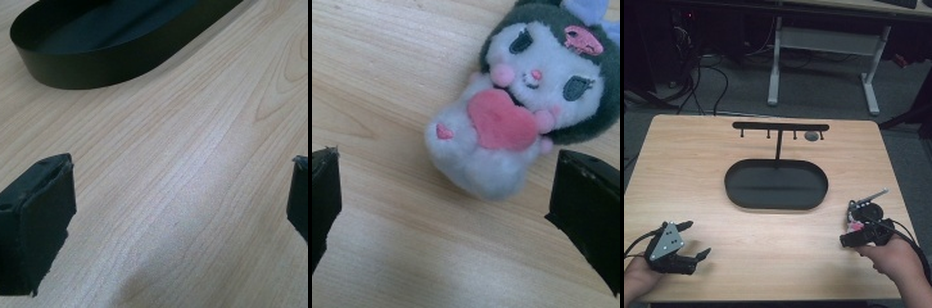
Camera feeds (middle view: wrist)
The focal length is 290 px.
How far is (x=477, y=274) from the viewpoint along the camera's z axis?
17.4 cm

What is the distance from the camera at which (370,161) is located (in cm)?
16.1

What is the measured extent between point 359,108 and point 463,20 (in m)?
0.079

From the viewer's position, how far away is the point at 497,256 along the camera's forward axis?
0.578 feet

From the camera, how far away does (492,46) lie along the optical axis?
0.140 metres

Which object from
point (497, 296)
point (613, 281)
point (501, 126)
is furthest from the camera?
point (497, 296)

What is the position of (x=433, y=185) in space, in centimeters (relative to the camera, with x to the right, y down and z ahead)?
(-2.0, 1.8, 16.8)

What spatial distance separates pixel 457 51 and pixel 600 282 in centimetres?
16.2

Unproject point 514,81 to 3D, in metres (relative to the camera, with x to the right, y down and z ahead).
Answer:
(0.021, -0.032, 0.137)

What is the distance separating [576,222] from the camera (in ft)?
0.303

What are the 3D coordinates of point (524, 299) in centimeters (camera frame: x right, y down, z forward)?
(3.4, 8.6, 18.0)

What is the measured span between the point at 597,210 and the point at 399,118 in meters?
0.114

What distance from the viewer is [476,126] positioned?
5.14 inches

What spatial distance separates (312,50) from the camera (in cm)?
15.5

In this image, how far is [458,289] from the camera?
17.2 centimetres

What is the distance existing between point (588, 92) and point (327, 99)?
132mm

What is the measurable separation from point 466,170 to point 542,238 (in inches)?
3.06

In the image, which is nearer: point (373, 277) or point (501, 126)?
point (501, 126)

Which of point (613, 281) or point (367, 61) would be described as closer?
point (613, 281)

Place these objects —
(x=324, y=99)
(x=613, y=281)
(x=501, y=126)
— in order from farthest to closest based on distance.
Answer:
(x=324, y=99) → (x=501, y=126) → (x=613, y=281)

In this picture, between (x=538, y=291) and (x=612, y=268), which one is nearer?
(x=612, y=268)

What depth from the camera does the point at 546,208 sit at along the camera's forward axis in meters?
0.182

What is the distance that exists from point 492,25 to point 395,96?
7.0 centimetres
